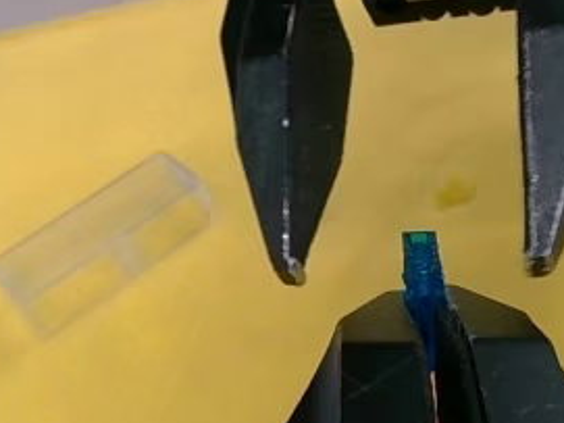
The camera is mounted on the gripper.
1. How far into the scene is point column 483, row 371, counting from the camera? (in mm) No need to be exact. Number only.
73
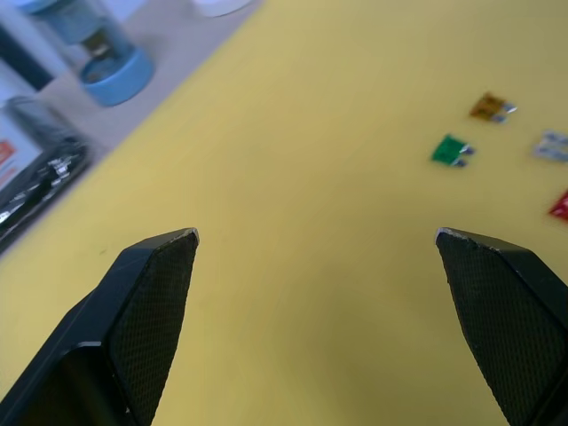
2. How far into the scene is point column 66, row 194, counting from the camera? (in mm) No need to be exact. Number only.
337
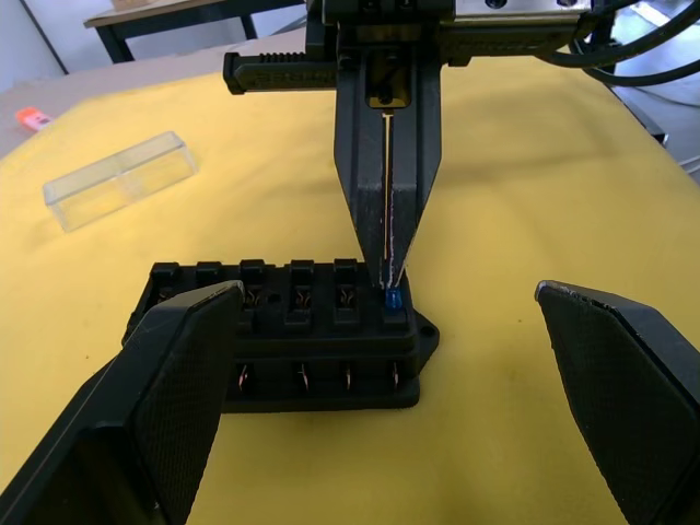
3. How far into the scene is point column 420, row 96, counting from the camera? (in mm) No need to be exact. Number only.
136
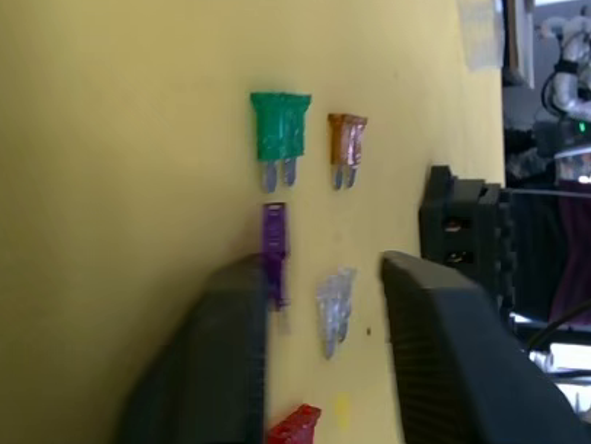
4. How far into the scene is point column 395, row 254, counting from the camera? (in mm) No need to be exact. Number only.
112
